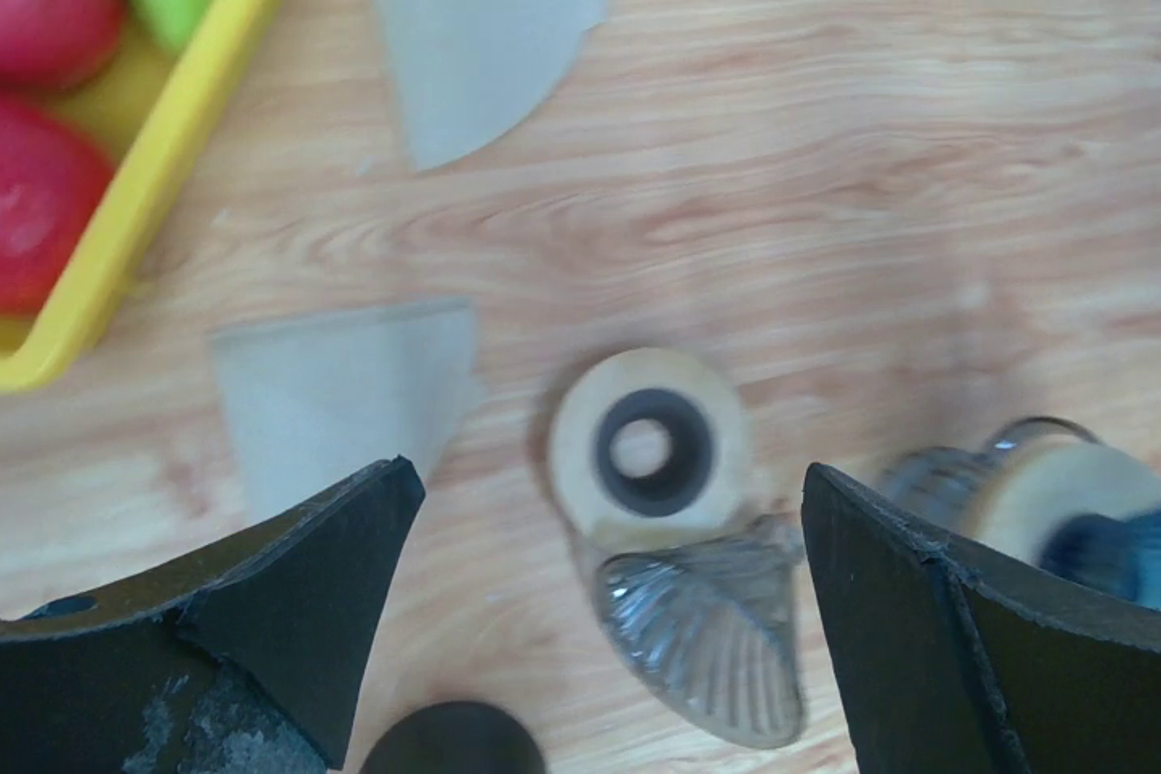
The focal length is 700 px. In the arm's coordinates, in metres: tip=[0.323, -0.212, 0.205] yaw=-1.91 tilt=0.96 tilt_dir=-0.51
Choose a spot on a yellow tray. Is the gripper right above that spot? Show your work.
Yellow tray: at (160, 136)
Spot straight below the gripper: (507, 447)
Error right in the picture: about -0.132 m
Error up in the picture: about 0.112 m
Picture right, in the arm's axes = (cos(yaw), sin(yaw)) = (cos(-1.91), sin(-1.91)) = (-0.333, -0.943)
Picture up, in the arm's axes = (-sin(yaw), cos(yaw)) = (0.943, -0.333)
Move = error right * picture right + error up * picture up = -0.132 * (-0.333, -0.943) + 0.112 * (0.943, -0.333) = (0.150, 0.087) m
Target = tip + move = (0.323, -0.212) + (0.150, 0.087) = (0.473, -0.125) m
Distance to move = sqrt(0.150^2 + 0.087^2) = 0.173 m
Lined up (within 0.02 m)? 0.173 >= 0.02, so no
